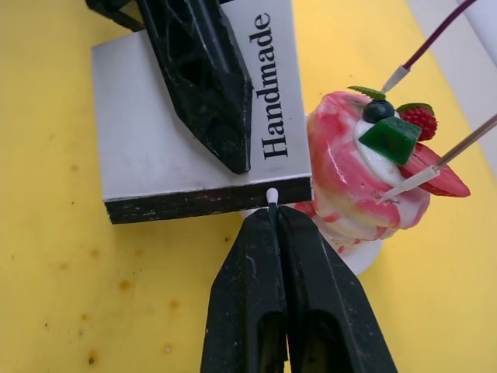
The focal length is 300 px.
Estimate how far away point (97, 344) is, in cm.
12.9
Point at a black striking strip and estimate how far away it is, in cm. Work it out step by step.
Position in the image: (244, 197)
Opposite edges: (107, 213), (310, 189)
Size in pixels = √((310 - 107)² + (213 - 189)²) = 204 px
True size ≈ 8.3 cm
Distance = focal length × true size / size in pixels = 300 × 8.3 / 204 = 12.2 cm
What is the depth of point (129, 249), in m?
0.150
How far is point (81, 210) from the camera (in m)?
0.148
